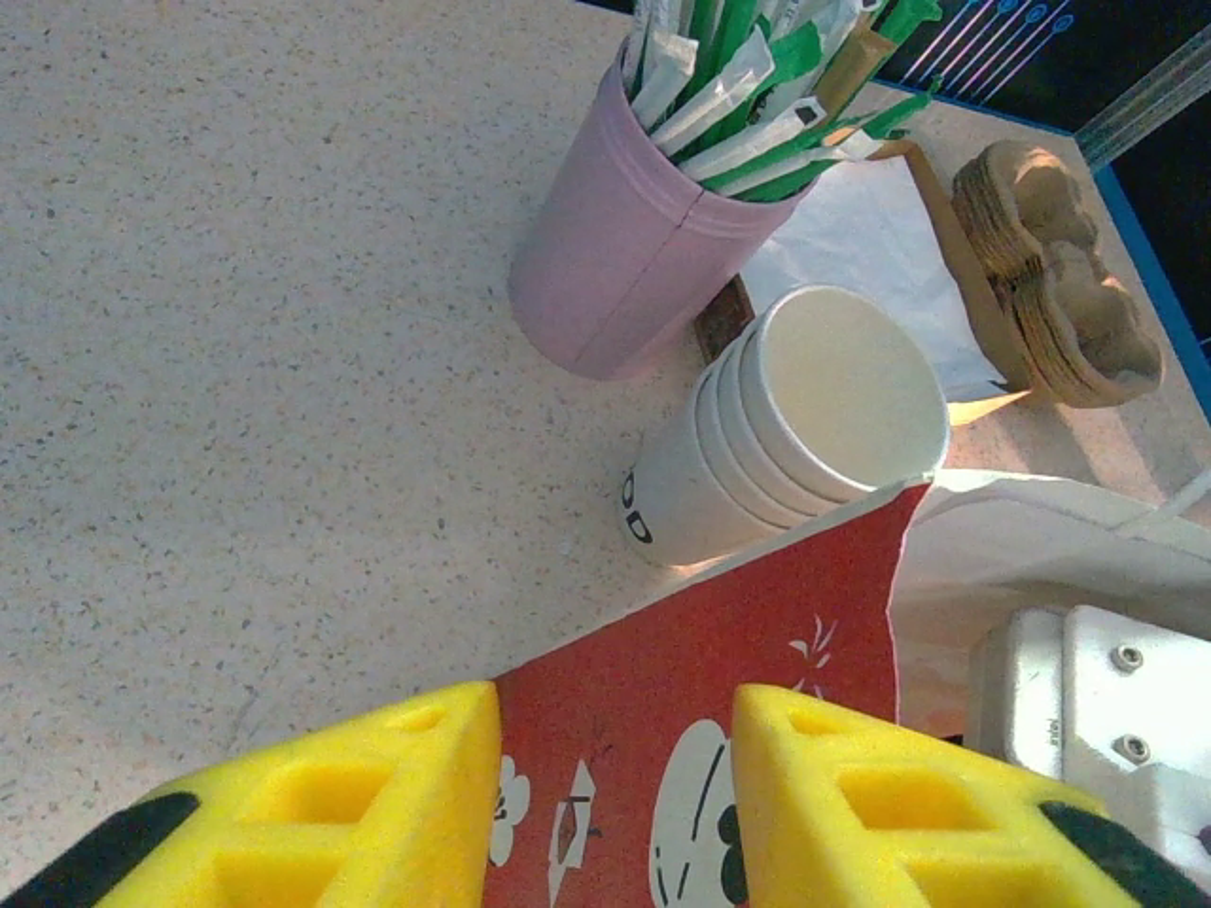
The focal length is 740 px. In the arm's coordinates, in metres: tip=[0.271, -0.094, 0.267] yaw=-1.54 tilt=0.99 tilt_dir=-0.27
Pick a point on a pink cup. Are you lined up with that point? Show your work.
Pink cup: pixel (617, 265)
Spot straight below the gripper: (367, 779)
Gap right in the picture ~ 0.070 m
Gap up in the picture ~ 0.217 m
Picture right, in the arm's axes = (cos(yaw), sin(yaw)) = (cos(-1.54), sin(-1.54)) = (0.031, -1.000)
Picture up, in the arm's axes = (-sin(yaw), cos(yaw)) = (1.000, 0.031)
Move = gap right * picture right + gap up * picture up = 0.070 * (0.031, -1.000) + 0.217 * (1.000, 0.031) = (0.219, -0.063) m
Target = tip + move = (0.271, -0.094) + (0.219, -0.063) = (0.490, -0.157) m
Distance to move = sqrt(0.219**2 + (-0.063)**2) = 0.228 m
Lined up (within 0.02 m)? 0.228 >= 0.02, so no
